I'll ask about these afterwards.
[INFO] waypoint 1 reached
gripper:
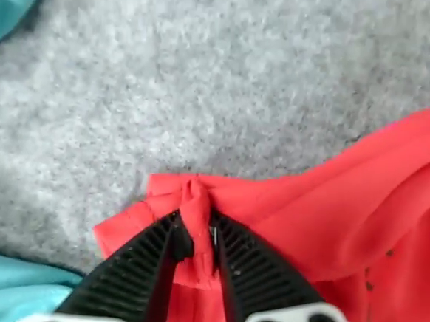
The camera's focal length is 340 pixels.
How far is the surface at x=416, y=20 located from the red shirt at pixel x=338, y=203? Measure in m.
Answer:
That's roughly 0.066 meters.
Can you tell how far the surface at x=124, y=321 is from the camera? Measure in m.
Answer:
Approximately 0.077 meters.
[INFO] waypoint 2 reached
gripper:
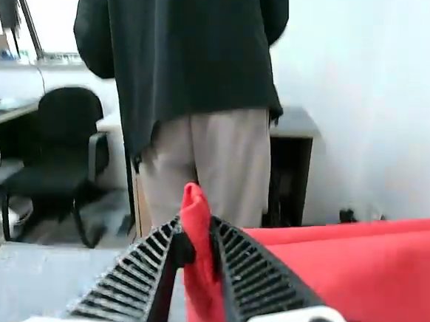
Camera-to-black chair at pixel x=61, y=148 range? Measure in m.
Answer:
The camera is 2.093 meters from the black chair at pixel x=61, y=148.
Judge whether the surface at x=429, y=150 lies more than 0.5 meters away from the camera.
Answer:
yes
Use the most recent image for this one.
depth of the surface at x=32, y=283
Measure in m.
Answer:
The surface at x=32, y=283 sits about 0.683 meters away.
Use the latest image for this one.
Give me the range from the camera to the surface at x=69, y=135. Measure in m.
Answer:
Maybe 2.065 meters.
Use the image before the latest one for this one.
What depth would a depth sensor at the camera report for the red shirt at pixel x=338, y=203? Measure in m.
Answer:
Looks like 0.113 meters.
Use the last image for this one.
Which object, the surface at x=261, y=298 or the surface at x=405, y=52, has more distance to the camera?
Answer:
It would be the surface at x=405, y=52.
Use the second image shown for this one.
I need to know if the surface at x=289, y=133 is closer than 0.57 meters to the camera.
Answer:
no
